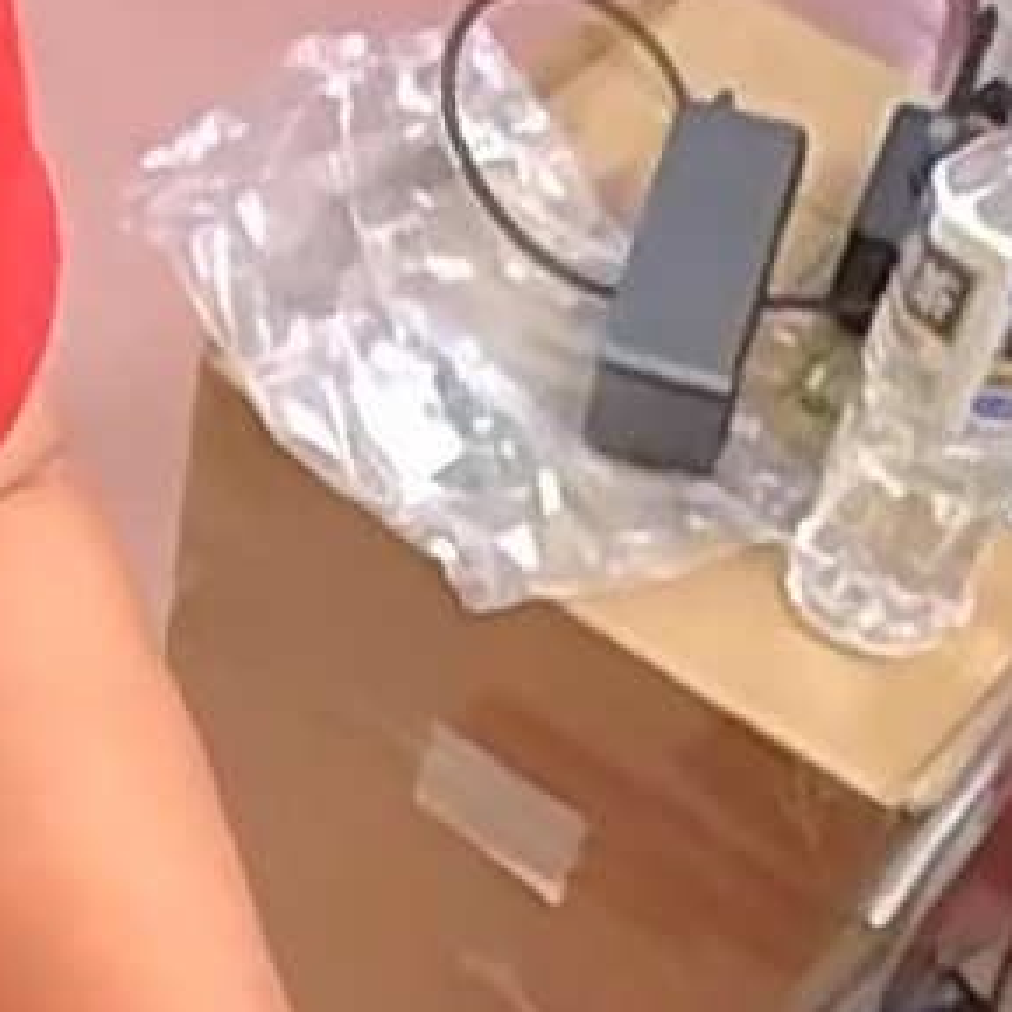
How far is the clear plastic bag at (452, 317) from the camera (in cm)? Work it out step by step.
Opposite edges: (265, 83), (773, 543)
True span ≈ 24.2 cm
Span in pixels = √((773 − 265)² + (543 − 83)²) = 685 px
Focal length ≈ 2450 px
Distance = focal length × true span / span in pixels = 2450 × 24.2 / 685 = 86.6 cm
